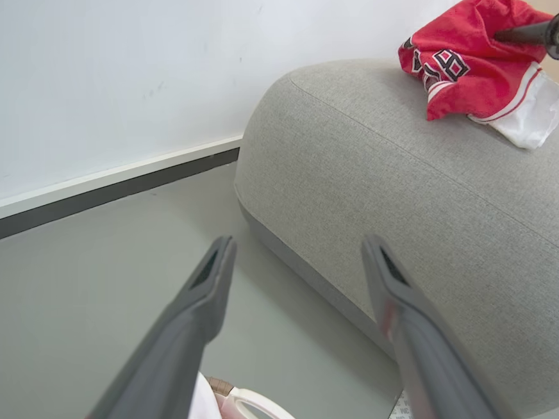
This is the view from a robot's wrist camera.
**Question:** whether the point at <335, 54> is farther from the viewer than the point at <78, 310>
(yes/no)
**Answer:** Yes.

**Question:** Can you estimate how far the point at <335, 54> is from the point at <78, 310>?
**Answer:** About 84.1 cm.

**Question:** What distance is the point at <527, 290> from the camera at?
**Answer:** About 29.8 cm.

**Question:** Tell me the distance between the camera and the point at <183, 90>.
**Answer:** About 60.4 cm.

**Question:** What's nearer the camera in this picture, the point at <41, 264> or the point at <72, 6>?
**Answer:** The point at <72, 6>.

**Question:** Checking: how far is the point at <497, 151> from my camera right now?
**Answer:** About 35.8 cm.

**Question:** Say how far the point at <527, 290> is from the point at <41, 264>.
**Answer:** About 66.2 cm.

